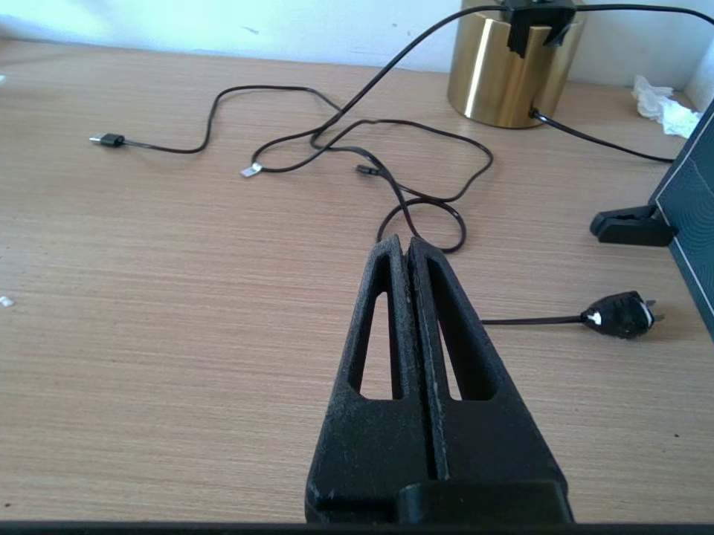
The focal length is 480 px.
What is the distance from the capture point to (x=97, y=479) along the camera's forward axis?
252mm

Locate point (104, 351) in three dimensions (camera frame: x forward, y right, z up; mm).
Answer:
(303, -159, -53)

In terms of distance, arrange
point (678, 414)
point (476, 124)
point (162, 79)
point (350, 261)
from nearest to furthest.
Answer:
1. point (678, 414)
2. point (350, 261)
3. point (476, 124)
4. point (162, 79)

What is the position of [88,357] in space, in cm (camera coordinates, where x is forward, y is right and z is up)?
(30.0, -16.8, -5.6)

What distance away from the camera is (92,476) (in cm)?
25.2

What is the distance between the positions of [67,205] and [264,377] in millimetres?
236

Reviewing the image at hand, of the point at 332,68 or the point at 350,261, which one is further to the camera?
the point at 332,68

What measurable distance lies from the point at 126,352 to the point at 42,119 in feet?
1.00

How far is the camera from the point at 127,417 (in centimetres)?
27.4

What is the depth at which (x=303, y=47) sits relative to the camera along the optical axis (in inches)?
21.97

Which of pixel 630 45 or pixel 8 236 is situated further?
pixel 630 45

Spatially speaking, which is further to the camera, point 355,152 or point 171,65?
point 171,65

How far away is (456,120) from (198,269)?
0.998 feet

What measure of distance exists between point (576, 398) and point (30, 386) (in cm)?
33.1

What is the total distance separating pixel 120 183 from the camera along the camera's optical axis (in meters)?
0.41

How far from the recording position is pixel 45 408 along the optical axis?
27.7cm

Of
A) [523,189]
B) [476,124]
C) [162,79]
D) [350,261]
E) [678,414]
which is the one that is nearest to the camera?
[678,414]

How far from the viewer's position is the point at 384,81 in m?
0.54

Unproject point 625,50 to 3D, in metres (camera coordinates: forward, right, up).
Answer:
(0.528, 0.303, 0.245)

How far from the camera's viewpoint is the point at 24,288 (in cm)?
33.4

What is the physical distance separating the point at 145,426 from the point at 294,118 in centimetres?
32.8

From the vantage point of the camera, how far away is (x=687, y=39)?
20.25 inches

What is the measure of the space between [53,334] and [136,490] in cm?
12.6
